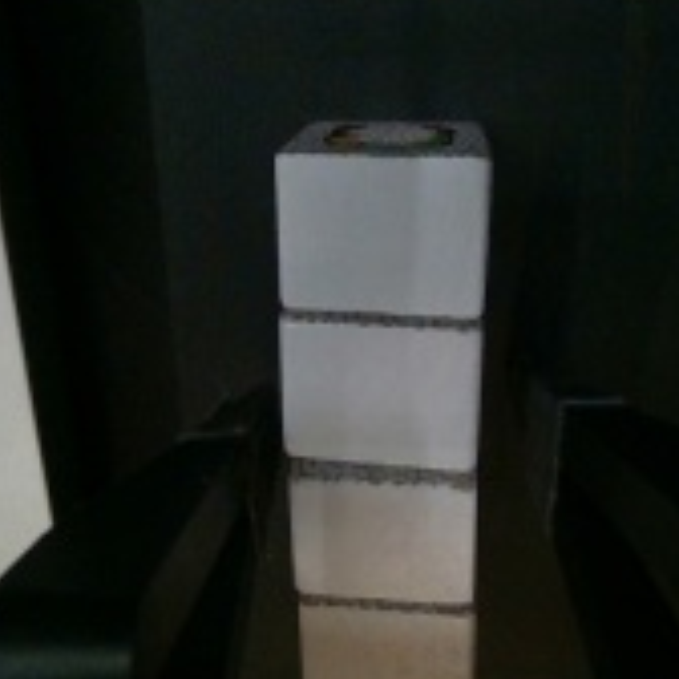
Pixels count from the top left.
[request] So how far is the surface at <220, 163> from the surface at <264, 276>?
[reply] 2.2 centimeters
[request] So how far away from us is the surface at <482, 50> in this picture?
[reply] 13.0 centimeters
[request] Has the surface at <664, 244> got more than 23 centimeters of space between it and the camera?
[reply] No
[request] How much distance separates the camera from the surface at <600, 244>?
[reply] 13.6 centimeters
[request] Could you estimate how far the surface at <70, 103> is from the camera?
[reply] 15.0 centimeters
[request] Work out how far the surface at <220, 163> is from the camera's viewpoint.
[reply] 14.7 centimeters
